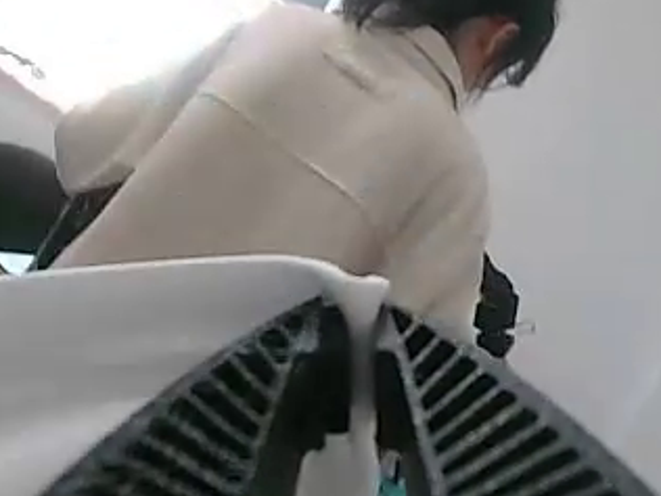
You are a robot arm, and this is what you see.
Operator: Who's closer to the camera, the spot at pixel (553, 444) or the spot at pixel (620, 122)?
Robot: the spot at pixel (553, 444)
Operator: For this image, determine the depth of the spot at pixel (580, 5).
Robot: approx. 174 centimeters
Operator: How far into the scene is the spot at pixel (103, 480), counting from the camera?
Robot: approx. 9 centimeters
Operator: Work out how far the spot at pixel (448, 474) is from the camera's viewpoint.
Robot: approx. 10 centimeters
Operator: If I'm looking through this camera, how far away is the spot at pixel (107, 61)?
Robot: approx. 250 centimeters
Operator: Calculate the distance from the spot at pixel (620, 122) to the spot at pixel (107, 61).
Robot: approx. 139 centimeters
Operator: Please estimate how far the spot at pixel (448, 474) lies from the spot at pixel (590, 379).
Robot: approx. 166 centimeters
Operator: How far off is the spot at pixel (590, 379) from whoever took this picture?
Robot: approx. 168 centimeters
